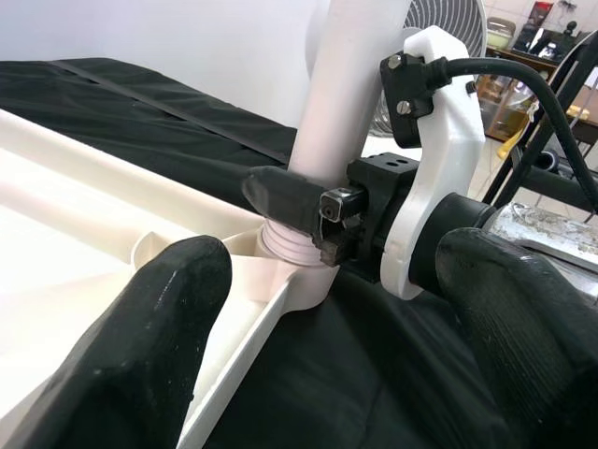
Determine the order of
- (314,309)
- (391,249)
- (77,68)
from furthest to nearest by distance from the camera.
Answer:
(77,68) → (314,309) → (391,249)

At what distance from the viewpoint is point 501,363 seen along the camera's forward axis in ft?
0.232

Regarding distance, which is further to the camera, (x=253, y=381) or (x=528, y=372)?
(x=253, y=381)

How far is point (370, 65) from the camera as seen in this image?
0.477 ft

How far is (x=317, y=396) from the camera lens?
0.163 meters

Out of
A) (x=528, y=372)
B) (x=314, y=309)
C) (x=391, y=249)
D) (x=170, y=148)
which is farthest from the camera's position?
(x=170, y=148)

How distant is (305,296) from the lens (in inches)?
7.42

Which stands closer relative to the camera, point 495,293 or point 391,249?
point 495,293

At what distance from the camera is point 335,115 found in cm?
15.4

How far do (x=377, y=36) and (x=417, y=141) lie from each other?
43 mm

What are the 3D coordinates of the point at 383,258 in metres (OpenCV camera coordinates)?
(0.032, 0.012, 0.144)

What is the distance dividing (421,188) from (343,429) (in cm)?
10.3

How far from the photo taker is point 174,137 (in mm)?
316

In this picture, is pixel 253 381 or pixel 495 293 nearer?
pixel 495 293

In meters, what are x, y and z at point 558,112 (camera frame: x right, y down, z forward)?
(0.093, -0.041, 0.132)

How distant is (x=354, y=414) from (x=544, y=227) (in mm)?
109

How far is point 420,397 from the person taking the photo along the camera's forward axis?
0.569ft

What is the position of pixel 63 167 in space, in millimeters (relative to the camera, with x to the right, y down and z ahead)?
(-137, -34, 212)

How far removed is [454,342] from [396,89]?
5.47 inches

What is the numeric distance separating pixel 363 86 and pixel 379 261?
71 mm

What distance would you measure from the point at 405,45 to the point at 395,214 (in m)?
0.062

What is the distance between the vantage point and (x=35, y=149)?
8.40 inches

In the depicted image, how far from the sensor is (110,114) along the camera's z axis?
0.332 metres
